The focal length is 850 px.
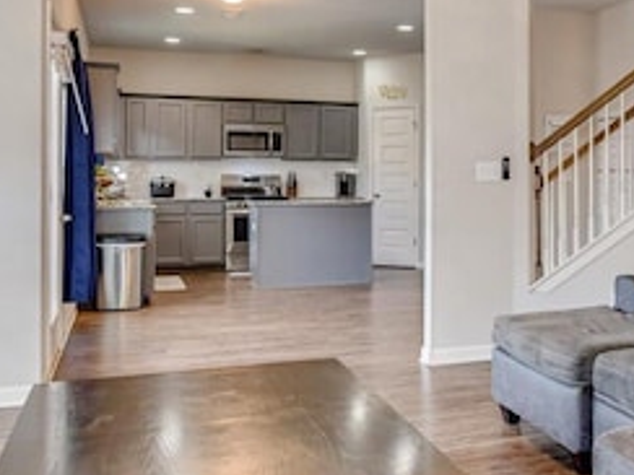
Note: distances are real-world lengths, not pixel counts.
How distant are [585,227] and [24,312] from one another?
3353 millimetres

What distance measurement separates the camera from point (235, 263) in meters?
10.5

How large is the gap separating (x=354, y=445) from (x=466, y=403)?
2053 millimetres

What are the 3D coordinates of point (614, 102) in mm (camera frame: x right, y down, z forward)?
(1966, -892, 5348)

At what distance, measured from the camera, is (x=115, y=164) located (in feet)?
35.6

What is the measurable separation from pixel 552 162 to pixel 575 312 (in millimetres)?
1937

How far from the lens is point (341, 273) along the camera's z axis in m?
8.74

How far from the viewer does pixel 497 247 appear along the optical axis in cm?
511

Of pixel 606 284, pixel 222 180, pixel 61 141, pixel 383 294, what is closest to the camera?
pixel 606 284

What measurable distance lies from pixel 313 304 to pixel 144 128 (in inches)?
168

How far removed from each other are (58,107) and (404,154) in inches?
225

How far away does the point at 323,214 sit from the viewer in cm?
865

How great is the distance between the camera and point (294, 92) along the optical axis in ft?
36.7

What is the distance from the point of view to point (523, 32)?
501 centimetres

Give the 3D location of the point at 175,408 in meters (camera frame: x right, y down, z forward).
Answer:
(-0.39, 0.49, 2.65)

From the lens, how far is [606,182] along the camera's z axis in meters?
5.05

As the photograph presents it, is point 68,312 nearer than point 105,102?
Yes

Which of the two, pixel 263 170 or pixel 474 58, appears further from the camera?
pixel 263 170

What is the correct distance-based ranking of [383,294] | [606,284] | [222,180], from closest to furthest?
[606,284]
[383,294]
[222,180]

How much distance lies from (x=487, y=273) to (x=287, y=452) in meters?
3.12

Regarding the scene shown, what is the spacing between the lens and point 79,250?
651 cm

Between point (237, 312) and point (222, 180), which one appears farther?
point (222, 180)

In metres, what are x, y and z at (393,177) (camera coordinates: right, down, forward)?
(0.99, -0.77, 10.86)
